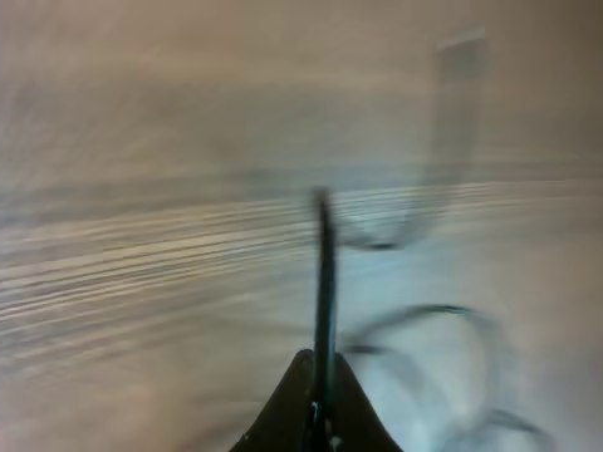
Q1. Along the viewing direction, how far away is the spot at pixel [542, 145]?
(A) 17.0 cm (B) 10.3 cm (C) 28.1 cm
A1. C

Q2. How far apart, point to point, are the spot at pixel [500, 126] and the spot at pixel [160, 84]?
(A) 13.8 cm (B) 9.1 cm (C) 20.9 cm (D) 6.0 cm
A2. C

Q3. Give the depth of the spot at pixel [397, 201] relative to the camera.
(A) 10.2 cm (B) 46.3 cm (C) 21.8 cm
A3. C

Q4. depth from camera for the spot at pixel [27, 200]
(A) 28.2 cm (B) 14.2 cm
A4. B

